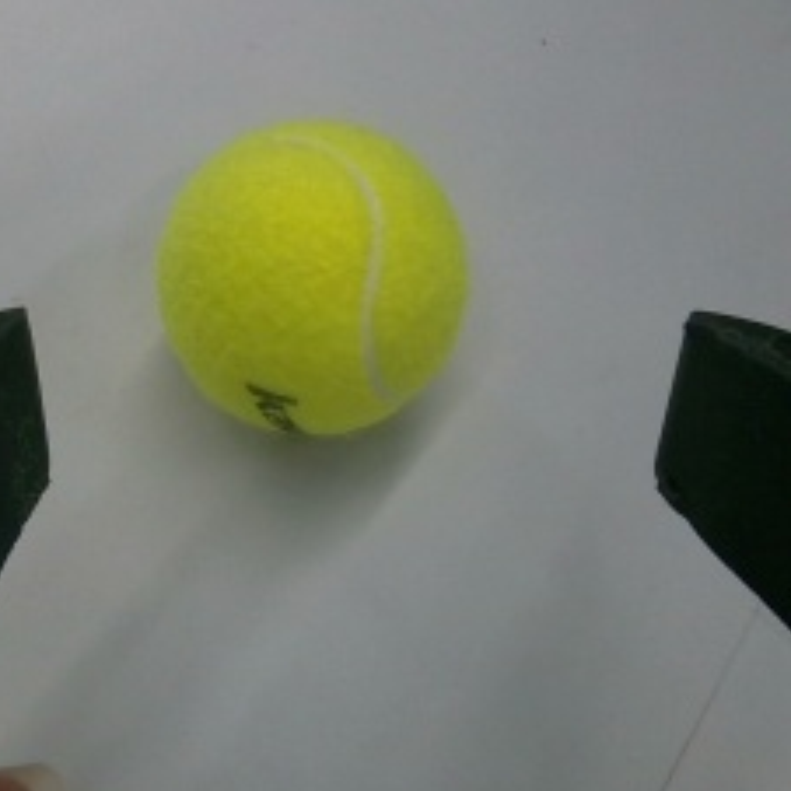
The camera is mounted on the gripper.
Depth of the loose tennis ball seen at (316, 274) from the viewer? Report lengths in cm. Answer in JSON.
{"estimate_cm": 13.5}

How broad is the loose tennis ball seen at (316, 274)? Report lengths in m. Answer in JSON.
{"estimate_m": 0.061}

